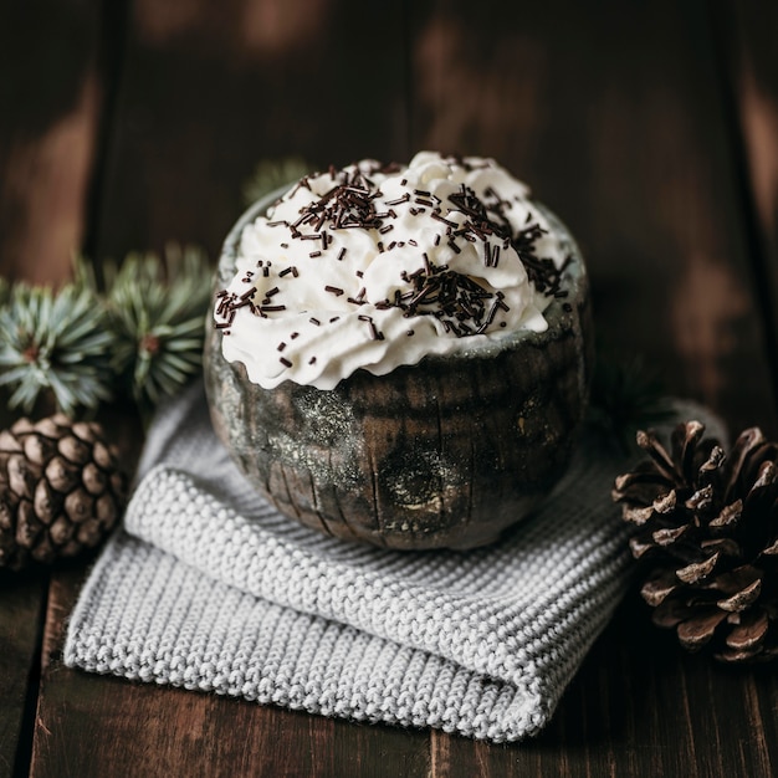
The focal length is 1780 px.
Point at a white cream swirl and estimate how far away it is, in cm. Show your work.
Location: (388, 271)
Opposite edges: (214, 316), (549, 229)
Size in pixels = √((549 - 214)² + (316 - 229)²) = 346 px
Real size ≈ 9.0 cm
Depth = focal length · real size / size in pixels = 1780 · 9.0 / 346 = 46.3 cm
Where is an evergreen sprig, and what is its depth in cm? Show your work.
Location: (155, 318)
Opposite edges: (149, 407), (168, 246)
Size in pixels = √((168 - 149)² + (407 - 246)²) = 162 px
Real size ≈ 5.1 cm
Depth = focal length · real size / size in pixels = 1780 · 5.1 / 162 = 56.0 cm
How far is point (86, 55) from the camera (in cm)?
69.8
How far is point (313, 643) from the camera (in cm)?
48.5
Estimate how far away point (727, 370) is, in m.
0.584
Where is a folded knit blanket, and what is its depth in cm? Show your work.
Location: (348, 597)
Opposite edges: (90, 577), (607, 617)
Size in pixels = √((607 - 90)² + (617 - 577)²) = 519 px
Real size ≈ 14.2 cm
Depth = focal length · real size / size in pixels = 1780 · 14.2 / 519 = 48.7 cm
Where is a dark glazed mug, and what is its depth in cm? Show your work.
Location: (416, 428)
Opposite edges: (230, 450), (584, 409)
Size in pixels = √((584 - 230)² + (450 - 409)²) = 356 px
Real size ≈ 9.4 cm
Depth = focal length · real size / size in pixels = 1780 · 9.4 / 356 = 47.0 cm
